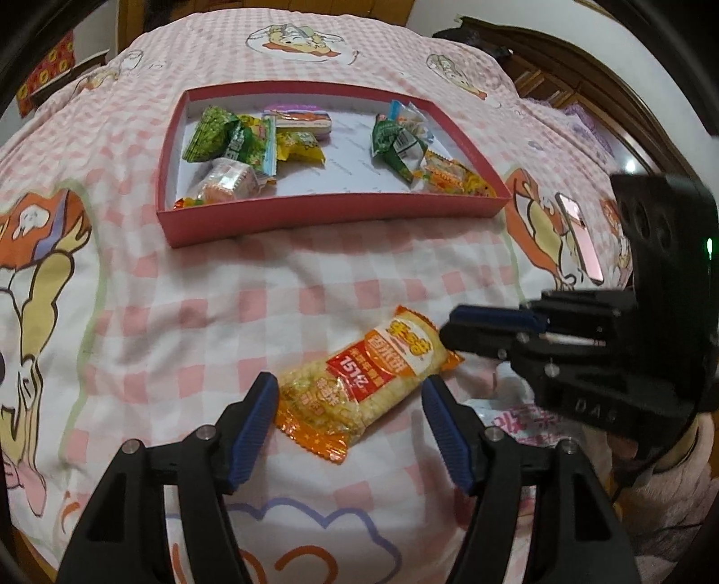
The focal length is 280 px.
In terms of distance to the camera, which is greater: the orange snack packet located at [364, 382] or the red box located at [287, 222]? Reply in plain English.

The red box is the more distant one.

In terms of distance to the camera, which is greater: the bed located at [224, 292] or pixel [468, 188]? Reply in plain English.

Pixel [468, 188] is the more distant one.

In terms of distance to the camera, which is greater: pixel [327, 184] or pixel [460, 117]? Reply in plain English.

Pixel [460, 117] is the more distant one.

In terms of distance to the camera, which is greater: pixel [361, 416] or pixel [437, 197]? Reply in plain English.

Pixel [437, 197] is the more distant one.

In terms of distance to the camera, which is greater: pixel [287, 420] or pixel [345, 106]? Reply in plain English.

Pixel [345, 106] is the more distant one.

Length of the straight line joining the orange snack packet located at [364, 382] and the red box located at [287, 222] (cm)? A rough figure will do. Reply in plain English.

That's roughly 10 cm.

